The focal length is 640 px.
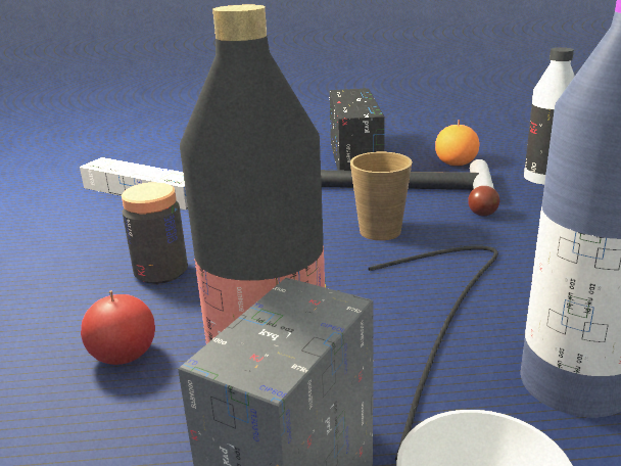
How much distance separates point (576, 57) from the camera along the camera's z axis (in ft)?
5.582

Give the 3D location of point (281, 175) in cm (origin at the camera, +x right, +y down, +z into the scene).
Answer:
(-1.7, -3.4, 37.4)

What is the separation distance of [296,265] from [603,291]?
0.220 m

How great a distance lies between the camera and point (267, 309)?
361mm

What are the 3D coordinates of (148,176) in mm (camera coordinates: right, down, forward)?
(-231, -81, 916)

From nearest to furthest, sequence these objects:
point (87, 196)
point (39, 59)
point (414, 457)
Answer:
1. point (414, 457)
2. point (87, 196)
3. point (39, 59)

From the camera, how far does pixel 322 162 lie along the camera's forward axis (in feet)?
3.418

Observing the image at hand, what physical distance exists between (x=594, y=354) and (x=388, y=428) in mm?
164

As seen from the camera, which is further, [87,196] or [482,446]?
[87,196]

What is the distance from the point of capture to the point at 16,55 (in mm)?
2059

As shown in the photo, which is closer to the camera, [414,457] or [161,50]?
[414,457]

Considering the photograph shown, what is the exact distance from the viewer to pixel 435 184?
2.978 feet

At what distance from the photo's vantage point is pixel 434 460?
0.448 meters

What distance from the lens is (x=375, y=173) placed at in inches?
28.92

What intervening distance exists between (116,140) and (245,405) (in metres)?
0.987

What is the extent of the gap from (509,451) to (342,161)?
1.897 ft

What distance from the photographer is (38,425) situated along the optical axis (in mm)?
515
